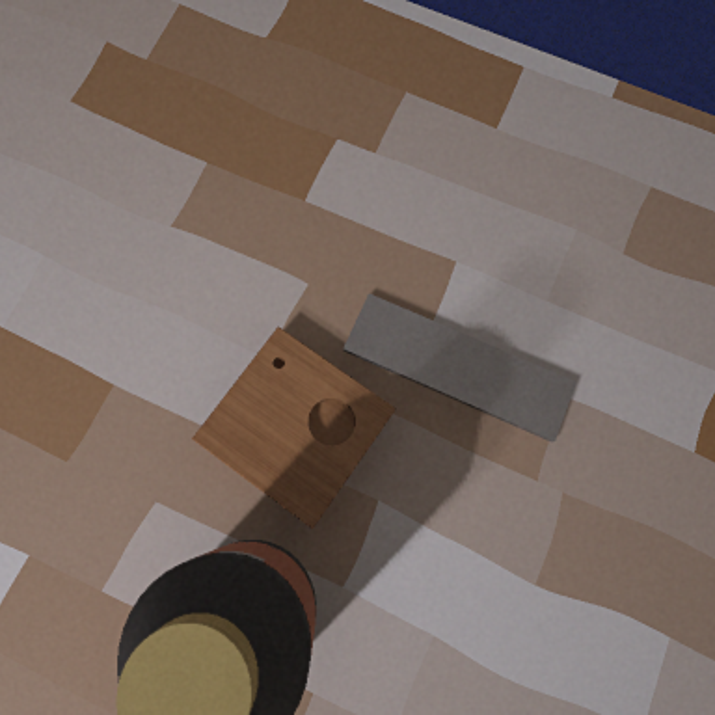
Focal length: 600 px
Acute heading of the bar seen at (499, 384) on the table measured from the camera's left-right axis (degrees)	24°
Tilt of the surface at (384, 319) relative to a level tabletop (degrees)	0°
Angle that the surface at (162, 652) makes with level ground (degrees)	0°
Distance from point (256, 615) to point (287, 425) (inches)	4 inches
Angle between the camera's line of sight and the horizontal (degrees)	76°
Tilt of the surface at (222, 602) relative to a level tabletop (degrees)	58°
